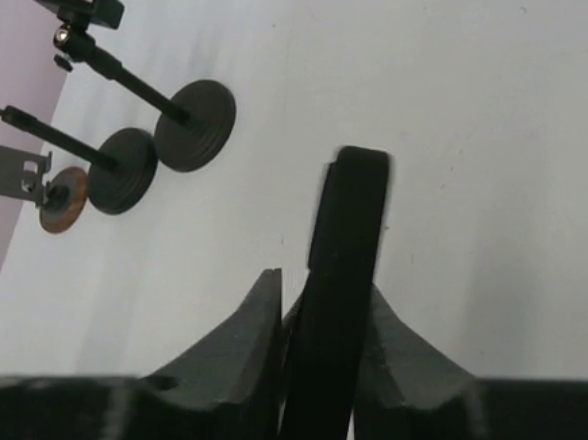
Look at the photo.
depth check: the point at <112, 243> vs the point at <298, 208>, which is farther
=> point at <112, 243>
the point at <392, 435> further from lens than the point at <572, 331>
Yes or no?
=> no
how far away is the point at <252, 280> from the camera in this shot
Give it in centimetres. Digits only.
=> 49.7
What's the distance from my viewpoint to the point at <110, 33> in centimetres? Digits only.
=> 80.7
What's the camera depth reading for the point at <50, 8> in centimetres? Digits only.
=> 48.2
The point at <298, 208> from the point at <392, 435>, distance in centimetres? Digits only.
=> 43.0
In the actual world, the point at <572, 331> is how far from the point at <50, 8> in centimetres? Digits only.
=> 49.9
